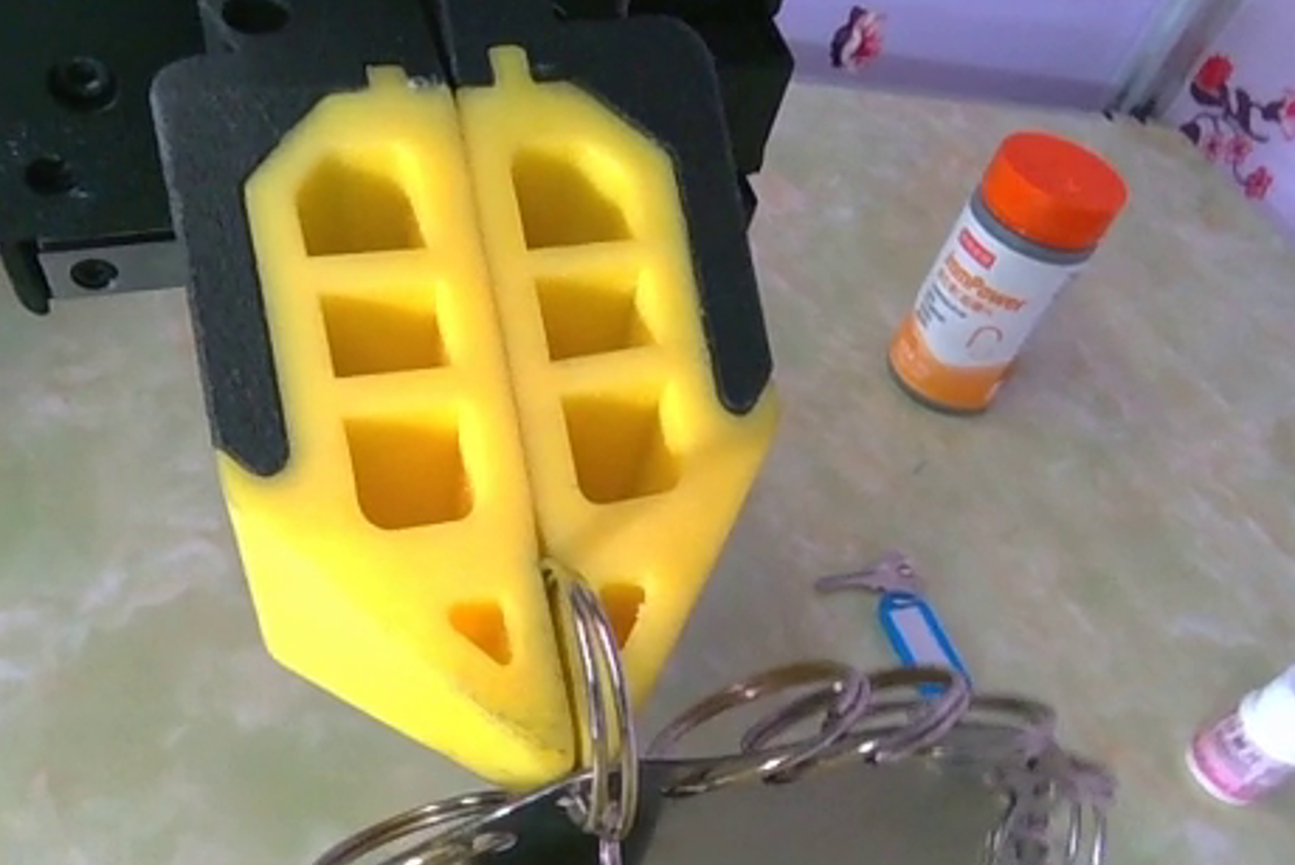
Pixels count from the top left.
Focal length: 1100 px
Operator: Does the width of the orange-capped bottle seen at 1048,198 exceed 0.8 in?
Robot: yes
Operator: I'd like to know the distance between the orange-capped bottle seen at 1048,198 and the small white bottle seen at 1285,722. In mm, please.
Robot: Approximately 198 mm.
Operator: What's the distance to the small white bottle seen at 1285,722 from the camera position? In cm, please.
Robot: About 34.9 cm from the camera.
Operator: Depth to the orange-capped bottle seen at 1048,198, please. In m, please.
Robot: Somewhere near 0.400 m.
